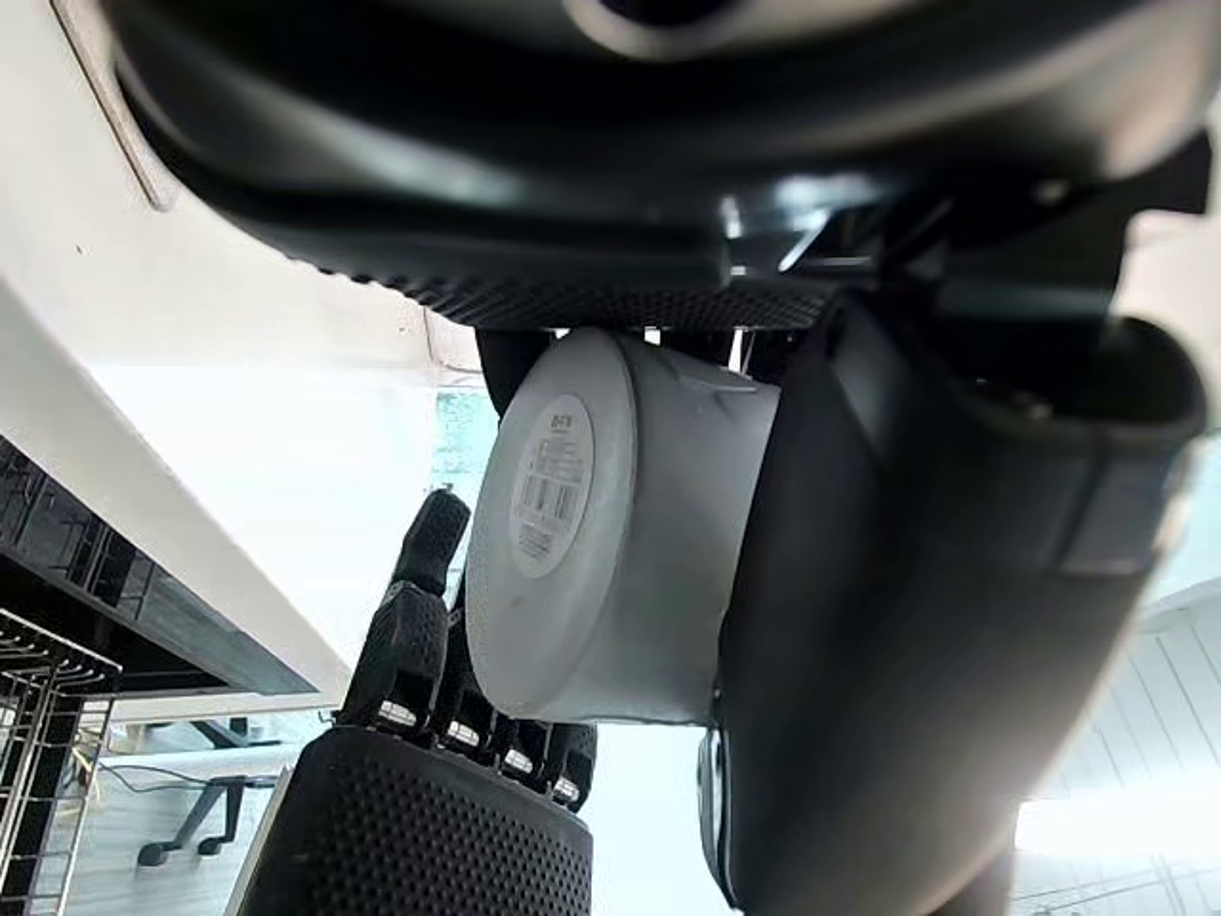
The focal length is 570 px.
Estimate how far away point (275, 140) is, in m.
0.047
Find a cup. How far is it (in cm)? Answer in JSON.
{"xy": [611, 552], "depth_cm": 7.7}
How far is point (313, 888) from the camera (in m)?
0.107
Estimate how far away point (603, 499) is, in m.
0.079
